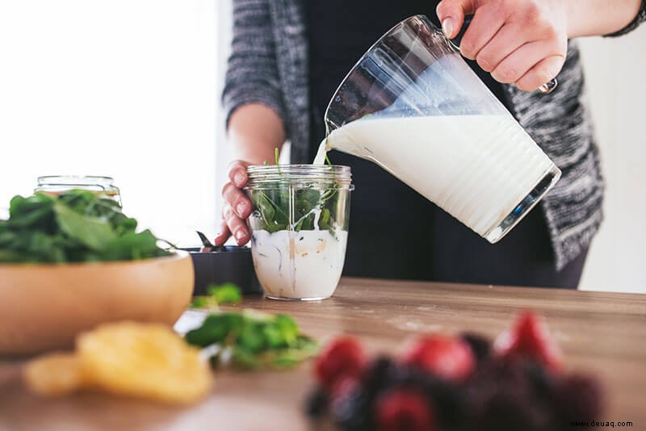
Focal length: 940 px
What length does the glass pitcher seen at 438,129 have? Report lengths in millimeters. Answer in JSON.
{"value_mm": 182}
I'm wondering whether the glass jar seen at 298,228 is less wide than 50 millimetres. Answer in JSON.
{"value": false}
The blackberry seen at 577,398 — how wide is it in reality? Report lengths in millimeters. Answer in JSON.
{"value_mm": 22}
The strawberry seen at 441,357: how long? Report lengths in millimeters. Answer in JSON.
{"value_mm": 35}
How long is the dried pineapple slice seen at 143,362 from one end to the other? Report lengths in millimeters. Answer in JSON.
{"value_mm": 71}
